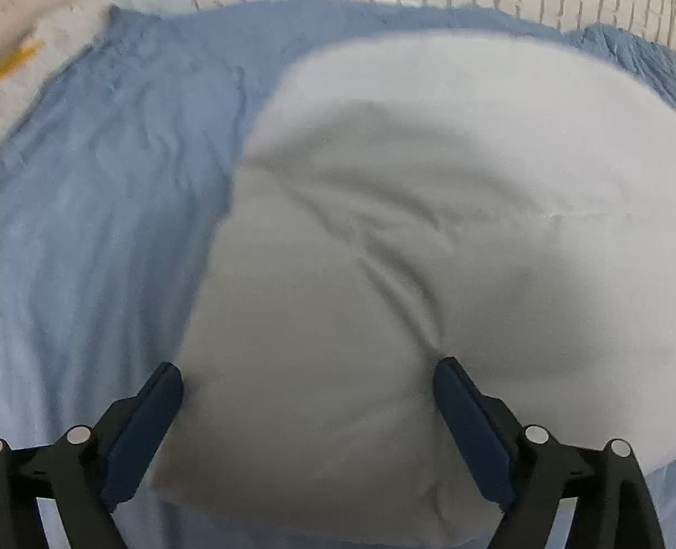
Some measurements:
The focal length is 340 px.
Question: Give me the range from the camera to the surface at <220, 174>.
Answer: 30.6 centimetres

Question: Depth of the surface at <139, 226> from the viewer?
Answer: 27.0 centimetres

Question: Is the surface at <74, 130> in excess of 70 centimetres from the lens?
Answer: No

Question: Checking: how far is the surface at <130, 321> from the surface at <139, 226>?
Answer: 9.9 centimetres

